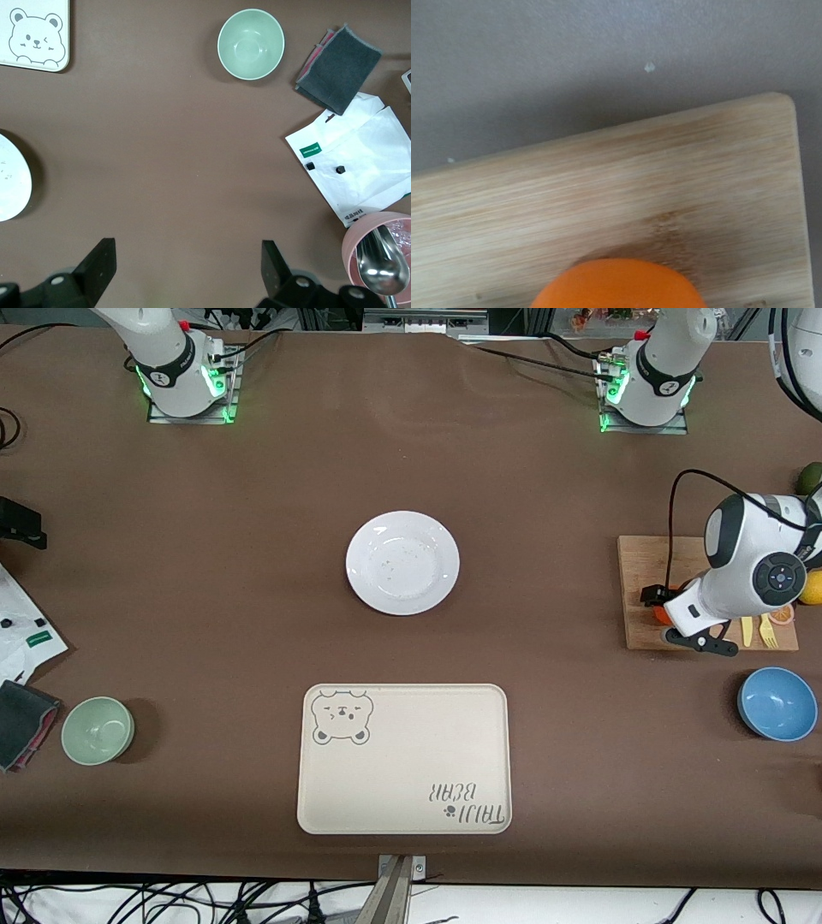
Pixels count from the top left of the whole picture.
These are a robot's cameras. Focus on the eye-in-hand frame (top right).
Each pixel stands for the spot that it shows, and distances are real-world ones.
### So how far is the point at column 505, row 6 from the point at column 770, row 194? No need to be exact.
5 inches.

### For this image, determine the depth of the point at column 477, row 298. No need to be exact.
6 inches.

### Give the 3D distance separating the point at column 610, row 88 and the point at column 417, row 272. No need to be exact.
4 inches.

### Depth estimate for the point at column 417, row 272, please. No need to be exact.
6 inches.

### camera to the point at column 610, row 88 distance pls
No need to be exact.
6 inches.

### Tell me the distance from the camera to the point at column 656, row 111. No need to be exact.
6 inches.

